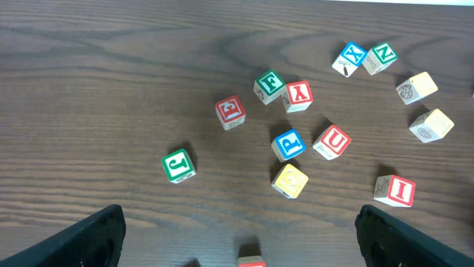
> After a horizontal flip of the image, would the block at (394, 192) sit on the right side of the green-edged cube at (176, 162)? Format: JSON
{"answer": "no"}
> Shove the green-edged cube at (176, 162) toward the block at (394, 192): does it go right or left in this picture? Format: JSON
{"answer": "right"}
